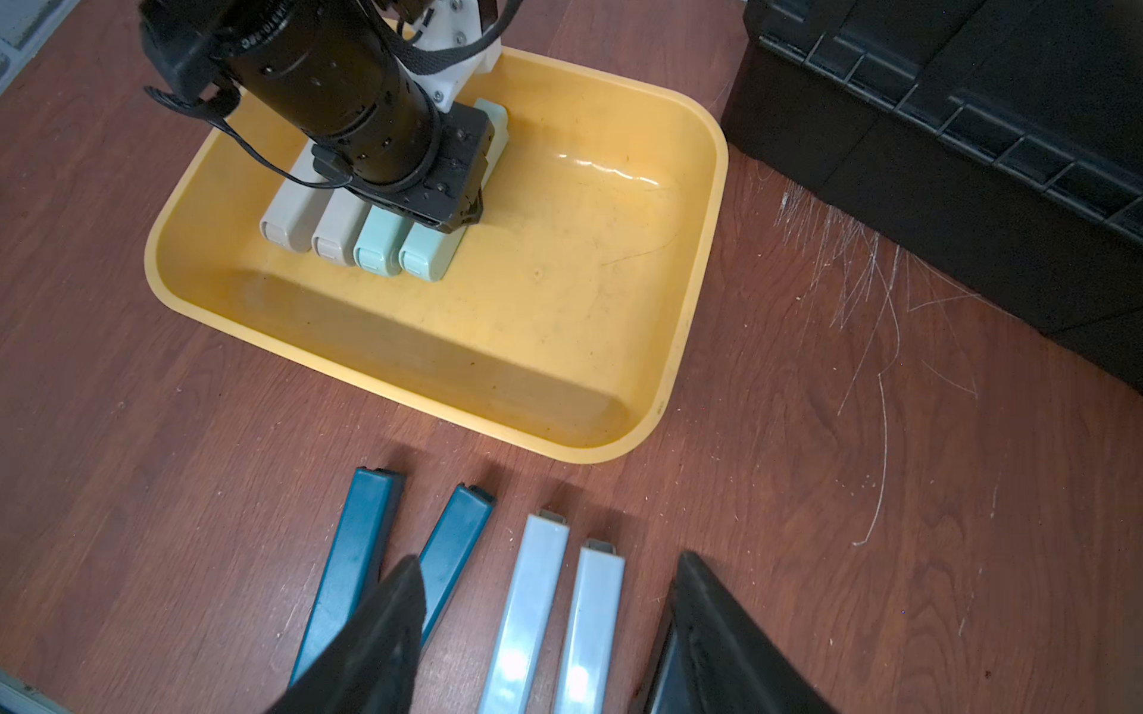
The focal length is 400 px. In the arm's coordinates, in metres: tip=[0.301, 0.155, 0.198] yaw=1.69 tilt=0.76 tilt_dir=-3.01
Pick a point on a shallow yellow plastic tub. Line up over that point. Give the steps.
Shallow yellow plastic tub: pixel (698, 258)
Where the gripper would land: (559, 522)
Error right in the picture ≈ 0.084 m
Error up in the picture ≈ 0.144 m
Picture right, in the arm's axes = (cos(yaw), sin(yaw)) = (cos(1.69), sin(1.69)) = (-0.119, 0.993)
Picture up, in the arm's axes = (-sin(yaw), cos(yaw)) = (-0.993, -0.119)
Move = error right * picture right + error up * picture up = 0.084 * (-0.119, 0.993) + 0.144 * (-0.993, -0.119) = (-0.153, 0.066) m
New position = tip + move = (0.301, 0.155) + (-0.153, 0.066) = (0.148, 0.221) m
Length of the move = sqrt((-0.153)^2 + 0.066^2) = 0.167 m
Already lined up (within 0.02 m)? 0.167 >= 0.02, so no
